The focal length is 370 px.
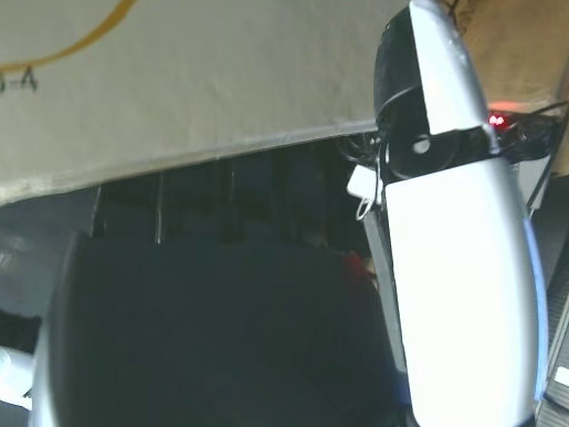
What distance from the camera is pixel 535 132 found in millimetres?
433

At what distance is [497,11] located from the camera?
490 millimetres

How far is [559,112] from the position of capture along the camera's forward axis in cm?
42.1

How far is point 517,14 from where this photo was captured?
471mm

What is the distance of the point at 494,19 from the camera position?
0.49 meters

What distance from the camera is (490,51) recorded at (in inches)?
18.90

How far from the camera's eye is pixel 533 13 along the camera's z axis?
0.46 meters

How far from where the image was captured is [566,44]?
42.7 cm
